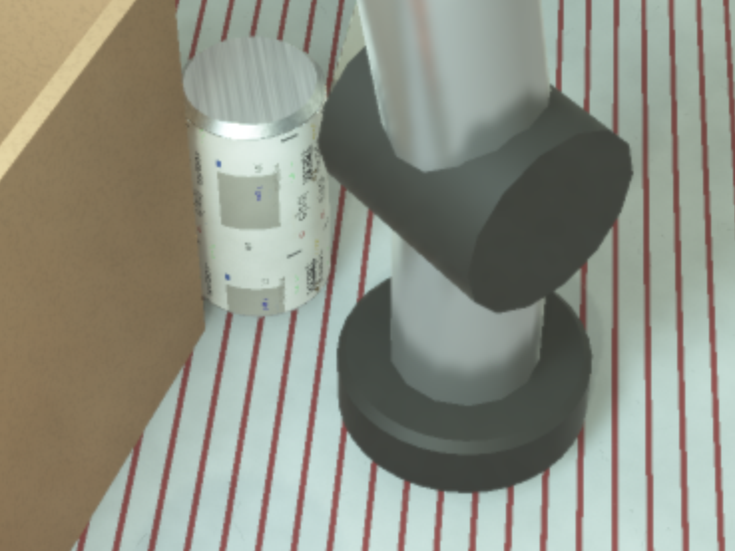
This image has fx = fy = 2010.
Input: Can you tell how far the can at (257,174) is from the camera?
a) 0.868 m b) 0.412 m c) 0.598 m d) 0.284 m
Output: a
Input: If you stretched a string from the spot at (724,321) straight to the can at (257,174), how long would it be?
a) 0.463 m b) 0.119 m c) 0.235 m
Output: c
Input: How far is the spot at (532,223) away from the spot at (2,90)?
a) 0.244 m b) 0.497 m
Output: a
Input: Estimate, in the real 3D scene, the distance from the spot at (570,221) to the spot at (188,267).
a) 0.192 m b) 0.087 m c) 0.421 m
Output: a
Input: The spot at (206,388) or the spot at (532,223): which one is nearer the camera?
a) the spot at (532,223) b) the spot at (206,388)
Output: a
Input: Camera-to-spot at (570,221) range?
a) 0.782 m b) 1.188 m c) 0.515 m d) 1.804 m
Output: a
